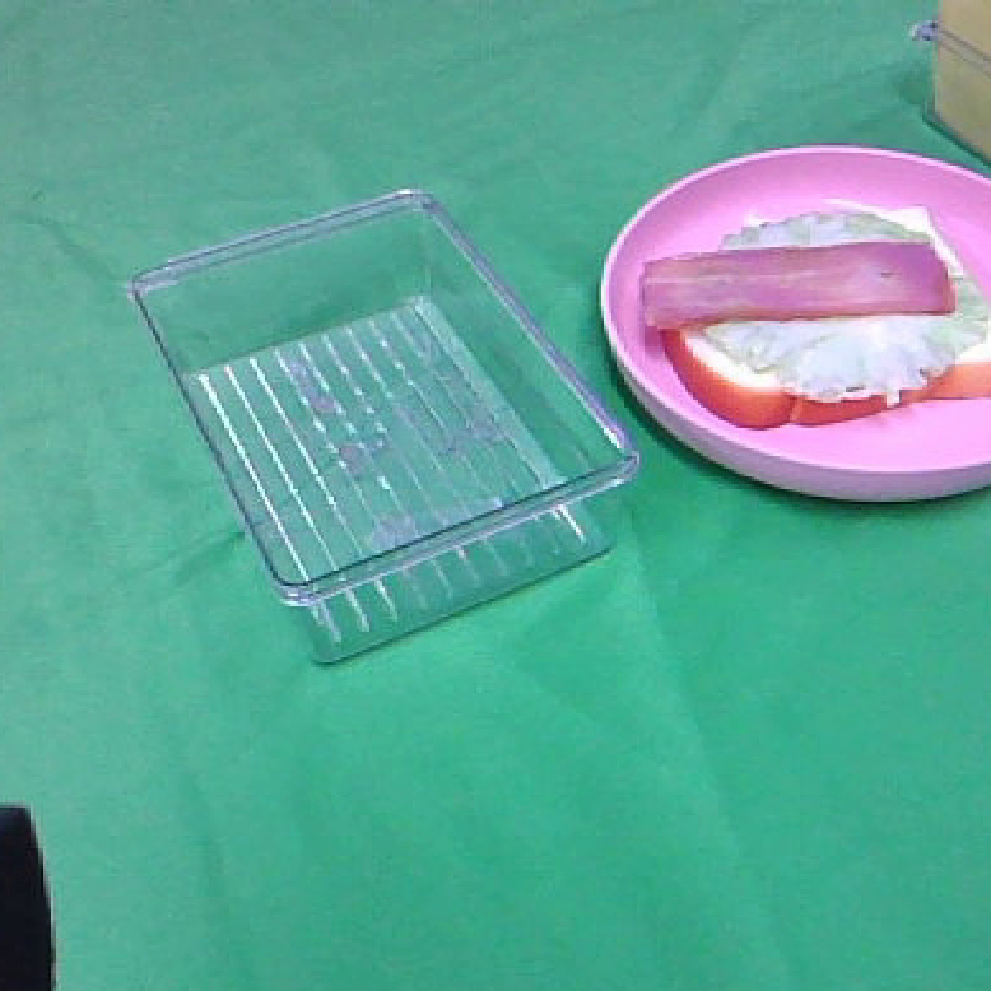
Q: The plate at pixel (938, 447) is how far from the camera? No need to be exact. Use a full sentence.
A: The estimated depth of the plate at pixel (938, 447) from the camera is 0.50m.
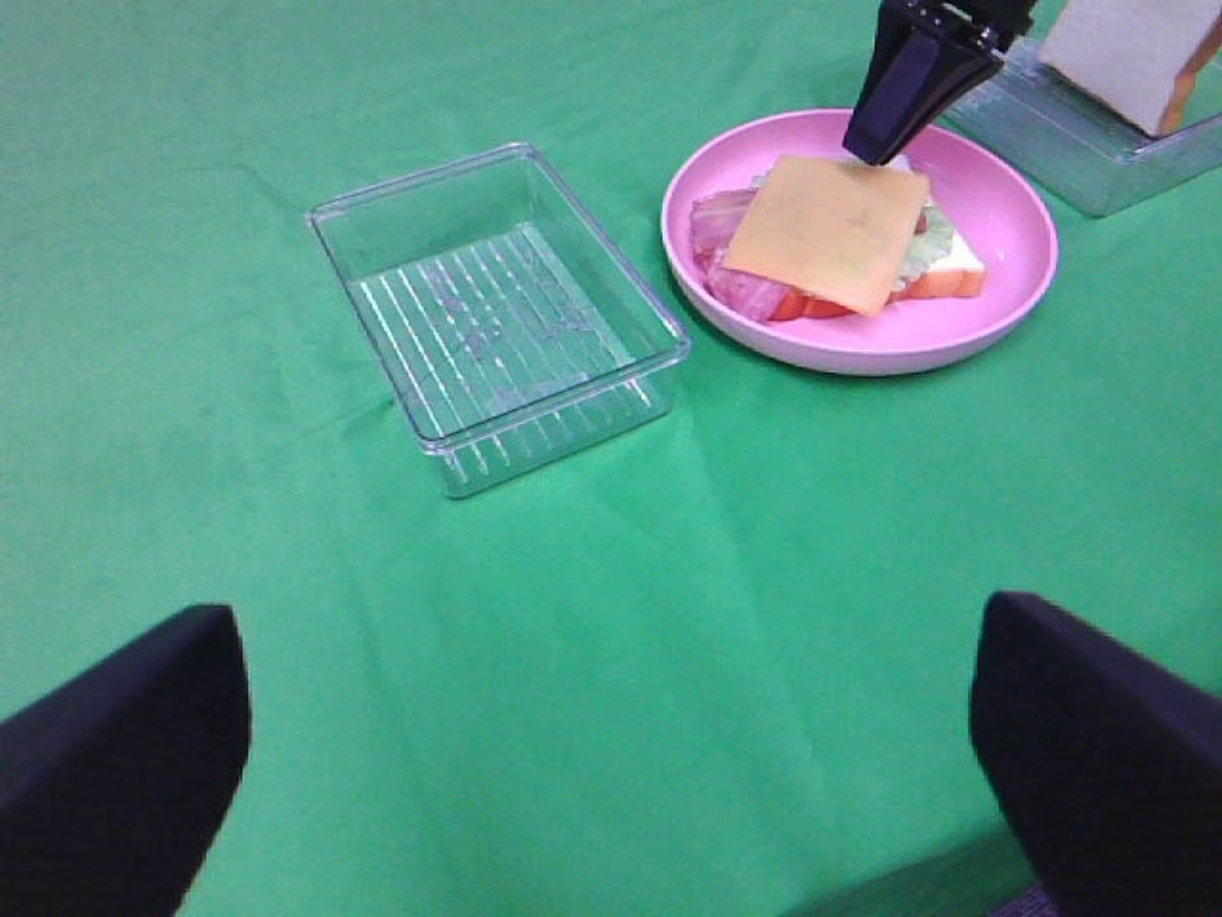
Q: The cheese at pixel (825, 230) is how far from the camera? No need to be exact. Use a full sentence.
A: The estimated depth of the cheese at pixel (825, 230) from the camera is 0.51m.
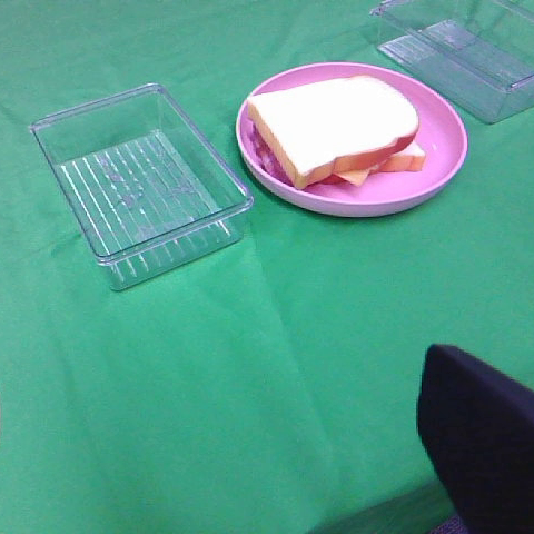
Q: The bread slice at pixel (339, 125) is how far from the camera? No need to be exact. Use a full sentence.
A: The estimated depth of the bread slice at pixel (339, 125) from the camera is 0.51m.
